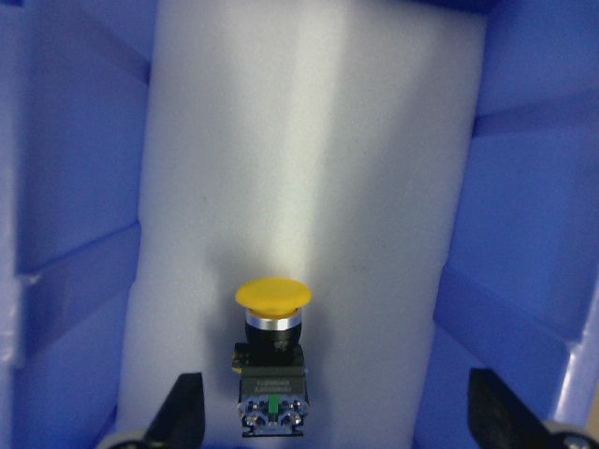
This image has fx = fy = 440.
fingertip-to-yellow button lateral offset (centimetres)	2.5 left
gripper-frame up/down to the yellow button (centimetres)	1.3 up
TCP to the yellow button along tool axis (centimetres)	6.4
